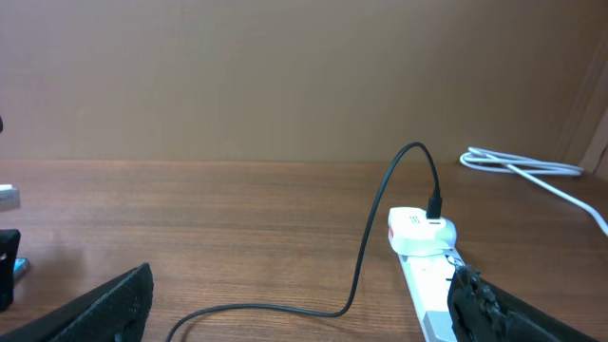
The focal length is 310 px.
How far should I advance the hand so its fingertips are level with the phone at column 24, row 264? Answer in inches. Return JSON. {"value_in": 8.1}
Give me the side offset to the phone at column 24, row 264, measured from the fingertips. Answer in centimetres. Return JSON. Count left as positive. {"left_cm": 32.7}
